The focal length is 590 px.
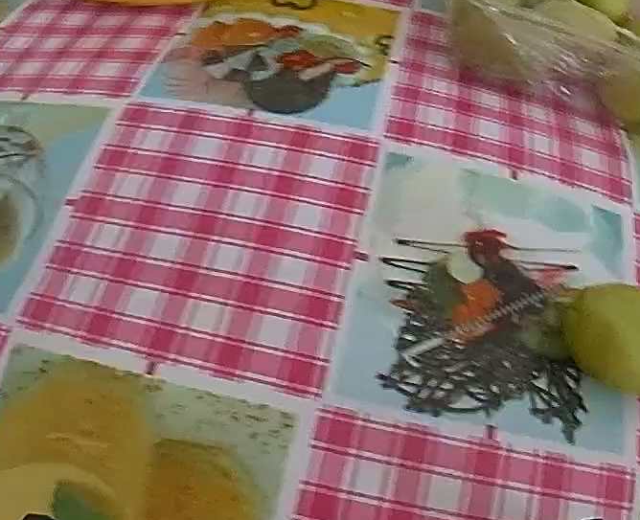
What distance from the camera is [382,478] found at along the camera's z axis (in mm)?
189

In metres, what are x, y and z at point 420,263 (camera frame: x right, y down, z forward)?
(0.040, 0.001, 0.235)

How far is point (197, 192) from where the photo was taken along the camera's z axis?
24.9 centimetres

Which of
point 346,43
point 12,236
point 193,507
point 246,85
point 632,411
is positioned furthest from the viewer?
point 346,43

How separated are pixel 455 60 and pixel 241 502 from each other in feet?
0.817

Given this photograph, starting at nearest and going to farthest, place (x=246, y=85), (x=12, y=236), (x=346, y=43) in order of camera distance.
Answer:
(x=12, y=236), (x=246, y=85), (x=346, y=43)

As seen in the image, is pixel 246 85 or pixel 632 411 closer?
pixel 632 411

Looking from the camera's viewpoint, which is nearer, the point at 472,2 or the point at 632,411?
the point at 632,411

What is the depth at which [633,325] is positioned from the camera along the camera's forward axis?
0.187 meters

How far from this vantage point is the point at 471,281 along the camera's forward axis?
232 mm

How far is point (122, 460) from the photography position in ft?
0.614

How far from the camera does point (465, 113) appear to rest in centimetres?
28.0

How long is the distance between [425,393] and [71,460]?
13.0cm

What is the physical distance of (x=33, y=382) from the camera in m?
0.200

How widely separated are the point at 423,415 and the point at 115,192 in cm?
16.0

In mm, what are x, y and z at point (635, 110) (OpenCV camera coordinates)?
(168, -86, 279)

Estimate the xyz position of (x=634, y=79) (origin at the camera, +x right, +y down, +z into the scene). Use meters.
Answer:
(0.156, -0.096, 0.256)

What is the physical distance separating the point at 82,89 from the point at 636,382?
28.8cm

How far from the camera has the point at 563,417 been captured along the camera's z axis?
7.97 inches

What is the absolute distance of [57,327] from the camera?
0.213 m

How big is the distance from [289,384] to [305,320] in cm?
2.6

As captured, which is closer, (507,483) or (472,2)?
(507,483)

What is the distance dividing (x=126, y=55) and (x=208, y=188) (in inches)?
4.43
